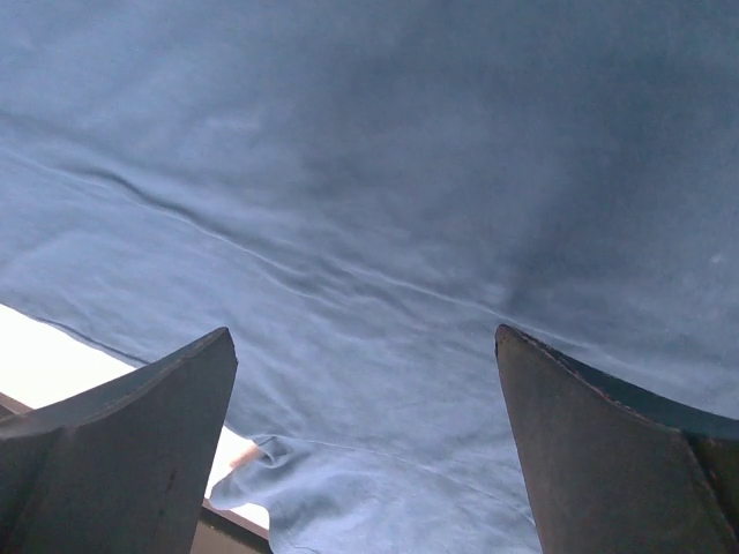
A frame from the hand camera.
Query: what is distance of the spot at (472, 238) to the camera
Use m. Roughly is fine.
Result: 0.15 meters
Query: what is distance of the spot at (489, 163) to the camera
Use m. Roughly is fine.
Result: 0.13 meters
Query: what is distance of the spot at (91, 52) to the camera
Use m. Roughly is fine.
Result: 0.17 meters
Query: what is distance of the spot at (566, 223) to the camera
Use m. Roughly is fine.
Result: 0.13 meters
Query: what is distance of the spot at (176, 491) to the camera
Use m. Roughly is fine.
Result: 0.10 meters
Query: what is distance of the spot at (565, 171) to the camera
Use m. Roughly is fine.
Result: 0.13 meters
